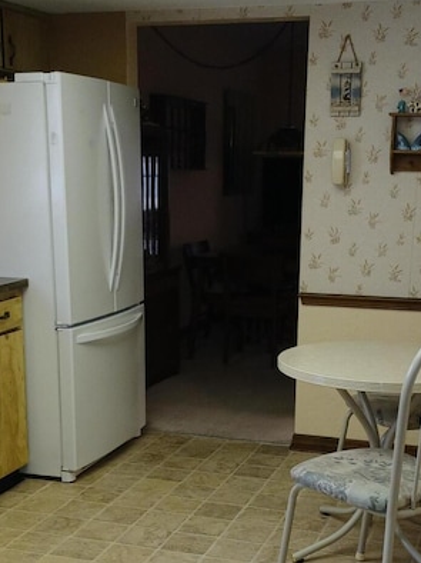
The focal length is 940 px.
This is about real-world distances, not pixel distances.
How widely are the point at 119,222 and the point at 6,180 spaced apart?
1.84ft

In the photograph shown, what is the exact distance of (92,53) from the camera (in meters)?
4.97

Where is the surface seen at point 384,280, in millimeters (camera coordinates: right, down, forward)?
(854, -1, 4617)

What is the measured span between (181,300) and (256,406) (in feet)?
6.73

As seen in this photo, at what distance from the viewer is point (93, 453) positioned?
4.36 m

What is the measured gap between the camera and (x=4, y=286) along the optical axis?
13.1 feet

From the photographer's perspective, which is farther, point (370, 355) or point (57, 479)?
point (57, 479)

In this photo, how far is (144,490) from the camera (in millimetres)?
4130

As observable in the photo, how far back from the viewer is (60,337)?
4.16m

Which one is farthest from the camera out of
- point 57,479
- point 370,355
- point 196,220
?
point 196,220

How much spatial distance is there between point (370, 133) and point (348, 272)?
0.67 m

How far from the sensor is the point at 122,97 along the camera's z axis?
14.8 ft

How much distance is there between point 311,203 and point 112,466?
1.63 m

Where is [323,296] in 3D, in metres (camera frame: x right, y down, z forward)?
(0.57, 0.08, 4.72)

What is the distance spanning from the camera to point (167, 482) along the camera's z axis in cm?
425

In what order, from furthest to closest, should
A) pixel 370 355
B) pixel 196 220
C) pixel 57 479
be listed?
pixel 196 220 > pixel 57 479 > pixel 370 355

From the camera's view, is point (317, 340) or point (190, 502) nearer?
point (190, 502)

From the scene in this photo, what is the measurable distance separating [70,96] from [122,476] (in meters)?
1.71

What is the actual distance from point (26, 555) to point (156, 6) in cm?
269

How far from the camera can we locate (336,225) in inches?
184

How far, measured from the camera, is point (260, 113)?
9378 millimetres

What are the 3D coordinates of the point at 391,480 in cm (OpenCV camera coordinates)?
(57, 62, 287)
